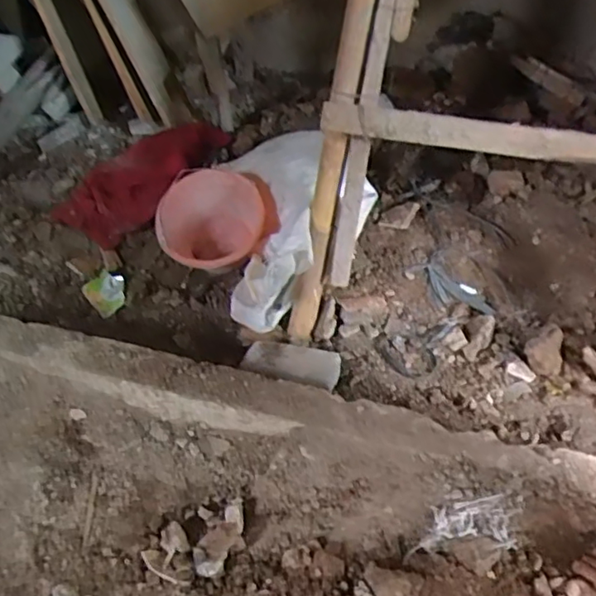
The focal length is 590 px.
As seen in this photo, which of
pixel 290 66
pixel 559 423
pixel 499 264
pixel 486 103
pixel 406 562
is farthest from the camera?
pixel 290 66

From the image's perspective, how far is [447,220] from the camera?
1.375 metres

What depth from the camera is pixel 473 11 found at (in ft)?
5.185

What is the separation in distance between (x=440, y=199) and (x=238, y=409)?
74.0 centimetres

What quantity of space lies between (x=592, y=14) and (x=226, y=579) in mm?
1681

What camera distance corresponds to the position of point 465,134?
40.18 inches

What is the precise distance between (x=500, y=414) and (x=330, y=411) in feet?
1.124

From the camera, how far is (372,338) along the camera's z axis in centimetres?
124.7

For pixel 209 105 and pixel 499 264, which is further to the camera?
pixel 209 105

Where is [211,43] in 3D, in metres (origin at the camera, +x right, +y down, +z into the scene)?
(-0.258, -0.759, 1.763)

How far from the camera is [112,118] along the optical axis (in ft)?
5.519

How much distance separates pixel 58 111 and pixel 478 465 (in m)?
1.442

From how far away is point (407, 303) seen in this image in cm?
130.3

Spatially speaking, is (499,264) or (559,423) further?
(499,264)

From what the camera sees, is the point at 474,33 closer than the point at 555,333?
No

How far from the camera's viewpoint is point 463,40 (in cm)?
162.6

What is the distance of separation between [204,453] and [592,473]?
2.050 feet

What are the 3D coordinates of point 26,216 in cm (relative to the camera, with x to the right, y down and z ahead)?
(-62.6, -18.8, 136.1)

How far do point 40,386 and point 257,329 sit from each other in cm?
43.1

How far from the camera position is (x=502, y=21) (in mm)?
1621

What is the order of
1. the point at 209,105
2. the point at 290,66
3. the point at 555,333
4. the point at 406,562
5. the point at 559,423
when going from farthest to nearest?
the point at 290,66 > the point at 209,105 > the point at 555,333 > the point at 559,423 > the point at 406,562

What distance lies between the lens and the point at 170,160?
4.648 feet

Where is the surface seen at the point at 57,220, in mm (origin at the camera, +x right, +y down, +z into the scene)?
(-565, -182, 1388)
